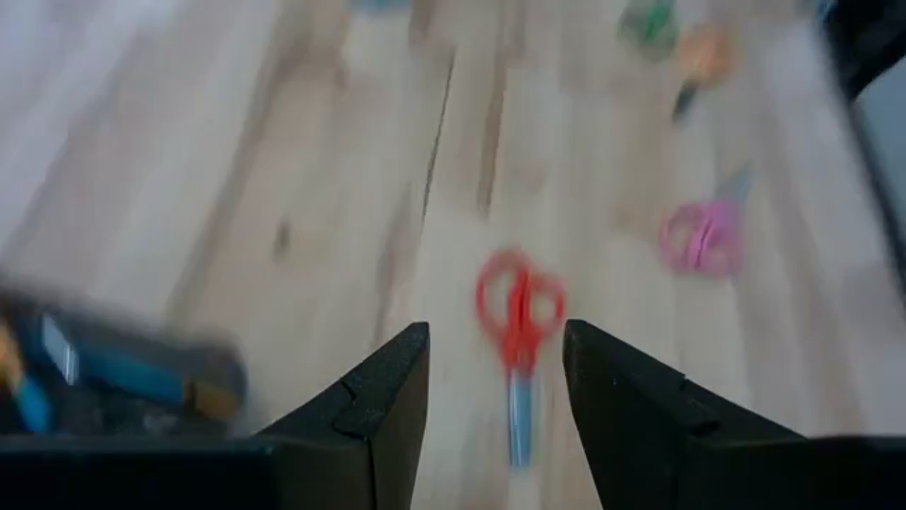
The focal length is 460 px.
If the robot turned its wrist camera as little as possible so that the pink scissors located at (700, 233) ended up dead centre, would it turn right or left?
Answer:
right
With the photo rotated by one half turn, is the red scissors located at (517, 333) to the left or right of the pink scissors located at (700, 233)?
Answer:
right
